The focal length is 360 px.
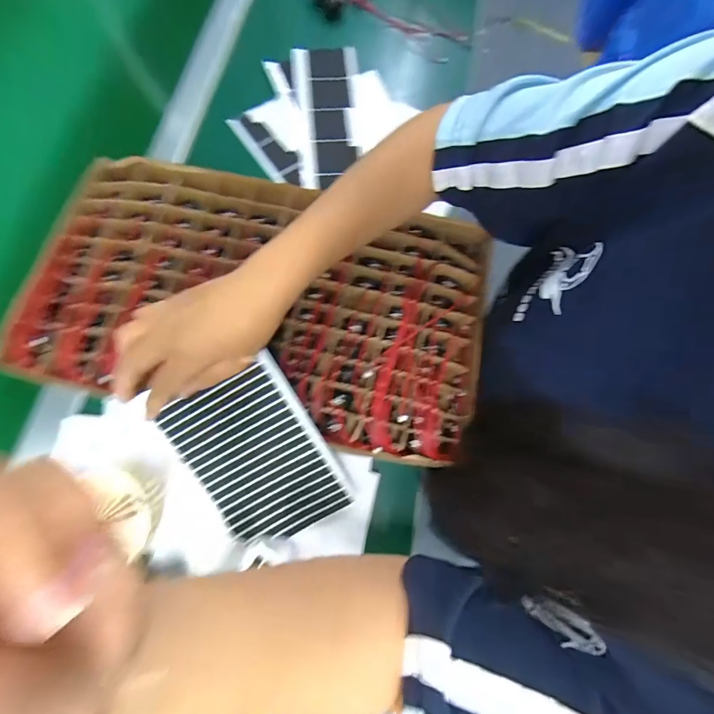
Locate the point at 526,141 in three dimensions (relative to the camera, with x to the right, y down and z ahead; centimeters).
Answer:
(11.4, -14.7, 24.5)

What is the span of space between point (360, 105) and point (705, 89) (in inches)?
15.92

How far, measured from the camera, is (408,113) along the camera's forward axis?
488mm

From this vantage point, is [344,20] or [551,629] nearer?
[551,629]

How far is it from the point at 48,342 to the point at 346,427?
292mm

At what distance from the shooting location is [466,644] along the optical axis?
20.8 centimetres

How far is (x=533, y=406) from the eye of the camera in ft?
0.88

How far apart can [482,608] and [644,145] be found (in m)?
0.27

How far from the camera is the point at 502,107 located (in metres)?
0.26

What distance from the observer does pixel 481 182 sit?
0.28 meters

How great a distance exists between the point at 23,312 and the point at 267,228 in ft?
0.81

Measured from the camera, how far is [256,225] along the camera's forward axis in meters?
0.37

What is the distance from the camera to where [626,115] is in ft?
0.68

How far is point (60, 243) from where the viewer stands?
334 millimetres

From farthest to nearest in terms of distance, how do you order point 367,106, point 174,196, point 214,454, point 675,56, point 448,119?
point 367,106
point 174,196
point 214,454
point 448,119
point 675,56

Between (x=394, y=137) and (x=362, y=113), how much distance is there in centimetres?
23.7

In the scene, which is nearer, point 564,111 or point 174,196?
point 564,111

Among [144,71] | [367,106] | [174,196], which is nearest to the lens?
[174,196]

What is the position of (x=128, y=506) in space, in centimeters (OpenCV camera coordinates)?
(-18.9, 12.2, 29.3)

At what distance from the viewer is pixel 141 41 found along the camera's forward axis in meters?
0.92

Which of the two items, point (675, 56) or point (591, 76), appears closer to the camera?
point (675, 56)

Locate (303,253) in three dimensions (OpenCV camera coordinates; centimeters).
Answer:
(-4.0, -7.6, 25.8)

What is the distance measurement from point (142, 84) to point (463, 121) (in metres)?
1.29
